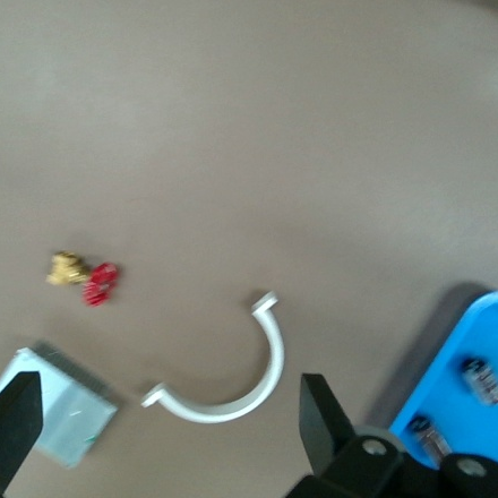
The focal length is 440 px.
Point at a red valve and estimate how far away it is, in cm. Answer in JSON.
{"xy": [97, 289], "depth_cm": 48.1}
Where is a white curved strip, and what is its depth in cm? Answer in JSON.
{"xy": [196, 412], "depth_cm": 52.1}
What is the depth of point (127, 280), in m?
0.521
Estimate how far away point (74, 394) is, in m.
0.506
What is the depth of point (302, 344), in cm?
52.1
